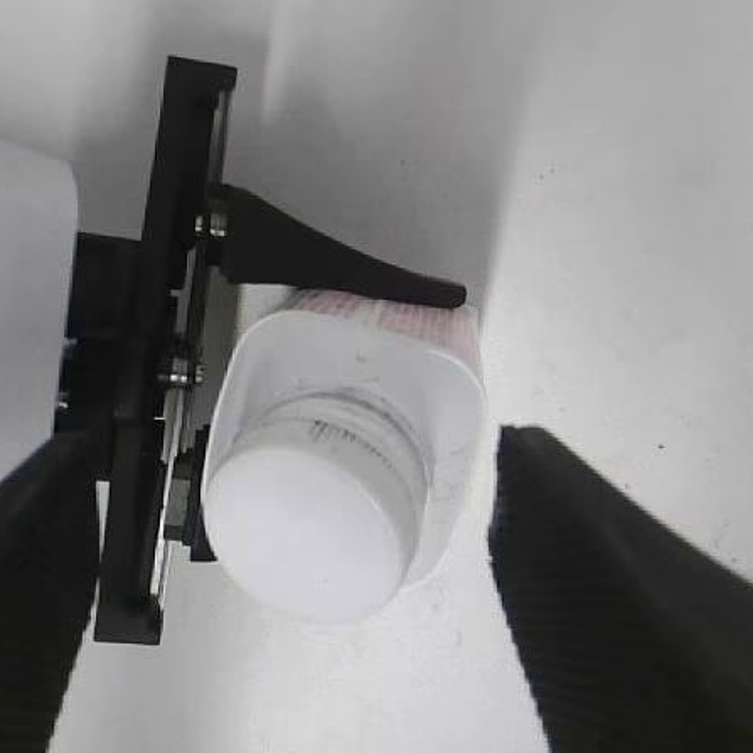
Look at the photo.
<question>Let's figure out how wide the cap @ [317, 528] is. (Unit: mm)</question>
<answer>37 mm</answer>
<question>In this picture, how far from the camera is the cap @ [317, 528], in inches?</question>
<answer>5.7 in</answer>
